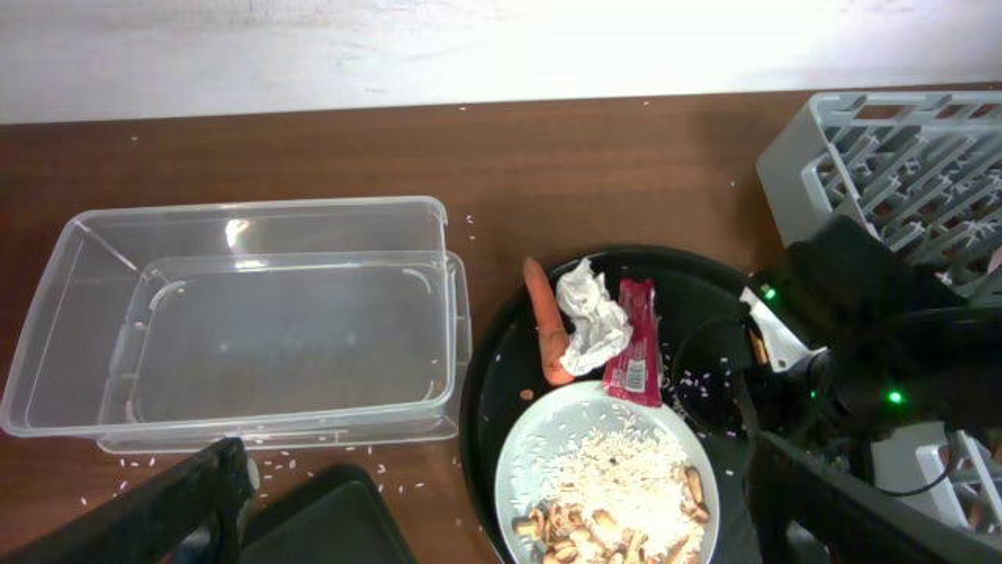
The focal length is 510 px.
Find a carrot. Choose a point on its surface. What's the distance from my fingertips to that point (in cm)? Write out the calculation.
Where the fingertips would meet: pixel (497, 464), depth: about 9.5 cm
Carrot: pixel (545, 314), depth: about 47.9 cm
Forward = object depth - fingertip depth = 47.9 - 9.5 = 38.4 cm
Right of the fingertips: about 4.1 cm
Down from the fingertips: about -0.6 cm
Distance = sqrt(forward^2 + right^2 + down^2) = sqrt(38.4^2 + 4.1^2 + (-0.6)^2) = 38.6 cm
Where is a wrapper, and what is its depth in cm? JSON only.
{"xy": [636, 339], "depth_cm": 48.0}
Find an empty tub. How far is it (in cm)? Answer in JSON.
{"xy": [249, 314], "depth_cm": 50.0}
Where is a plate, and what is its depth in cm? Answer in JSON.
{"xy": [609, 486], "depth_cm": 43.3}
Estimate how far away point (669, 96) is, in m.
0.673
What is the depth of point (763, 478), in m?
0.091
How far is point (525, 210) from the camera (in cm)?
57.8
